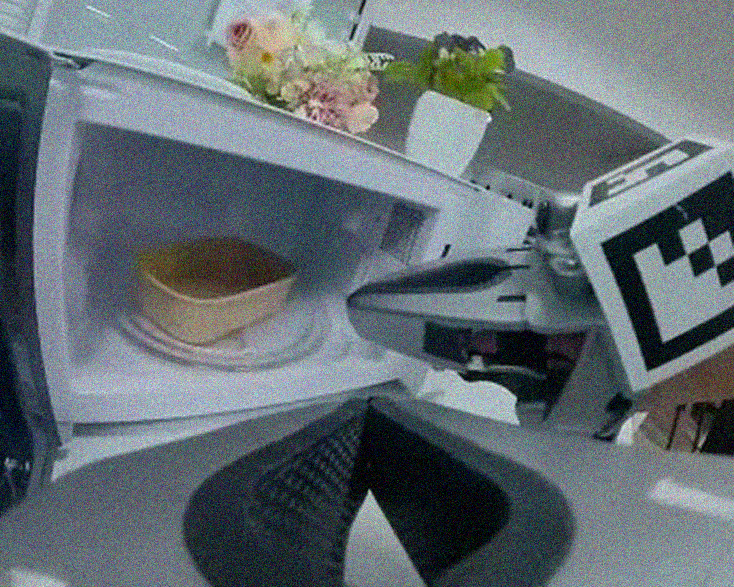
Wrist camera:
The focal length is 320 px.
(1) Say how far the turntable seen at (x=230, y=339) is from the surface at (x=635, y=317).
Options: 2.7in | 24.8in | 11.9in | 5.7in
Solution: 11.9in
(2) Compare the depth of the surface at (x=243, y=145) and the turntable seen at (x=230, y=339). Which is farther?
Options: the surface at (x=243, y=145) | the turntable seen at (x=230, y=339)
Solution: the turntable seen at (x=230, y=339)
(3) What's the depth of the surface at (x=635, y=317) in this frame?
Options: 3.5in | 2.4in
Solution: 3.5in
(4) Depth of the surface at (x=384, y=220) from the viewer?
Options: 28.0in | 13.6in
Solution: 13.6in
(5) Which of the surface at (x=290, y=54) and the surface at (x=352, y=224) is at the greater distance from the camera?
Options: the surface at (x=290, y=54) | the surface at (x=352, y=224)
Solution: the surface at (x=352, y=224)
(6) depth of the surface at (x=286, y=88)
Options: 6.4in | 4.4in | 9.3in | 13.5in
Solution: 9.3in
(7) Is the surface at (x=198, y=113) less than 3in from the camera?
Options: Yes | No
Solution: No
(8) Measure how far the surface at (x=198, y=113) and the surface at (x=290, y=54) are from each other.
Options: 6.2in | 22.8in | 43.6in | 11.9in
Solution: 6.2in
